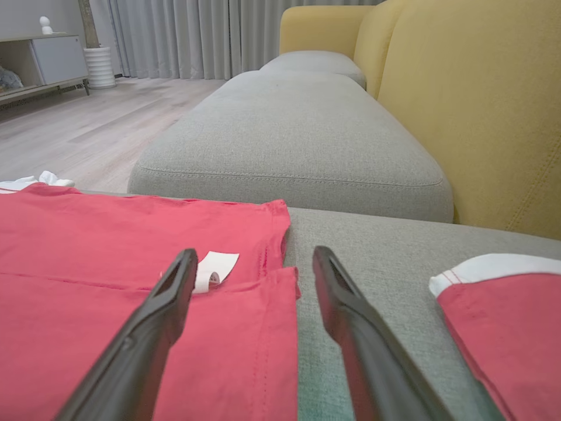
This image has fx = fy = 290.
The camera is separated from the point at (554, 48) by 35.9 cm.
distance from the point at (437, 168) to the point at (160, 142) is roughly 48.2 cm
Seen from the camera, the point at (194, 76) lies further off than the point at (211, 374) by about 327.5 cm.
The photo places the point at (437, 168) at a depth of 51.0 cm.
